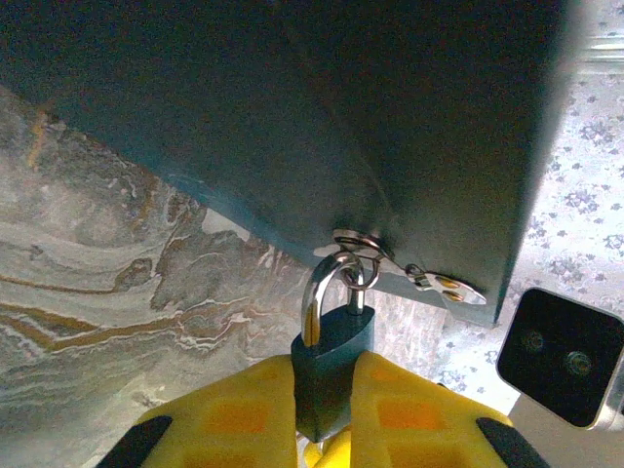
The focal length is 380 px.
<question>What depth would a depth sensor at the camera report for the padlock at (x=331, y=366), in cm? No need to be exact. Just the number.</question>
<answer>9</answer>
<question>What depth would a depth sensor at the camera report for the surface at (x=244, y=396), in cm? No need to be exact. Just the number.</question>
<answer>7</answer>
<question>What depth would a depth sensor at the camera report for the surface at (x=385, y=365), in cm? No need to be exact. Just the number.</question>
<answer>8</answer>
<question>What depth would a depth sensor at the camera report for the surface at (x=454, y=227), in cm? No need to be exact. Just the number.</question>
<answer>7</answer>
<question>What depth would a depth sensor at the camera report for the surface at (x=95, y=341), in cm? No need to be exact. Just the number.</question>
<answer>8</answer>
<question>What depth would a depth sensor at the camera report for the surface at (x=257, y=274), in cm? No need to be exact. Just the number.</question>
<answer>13</answer>
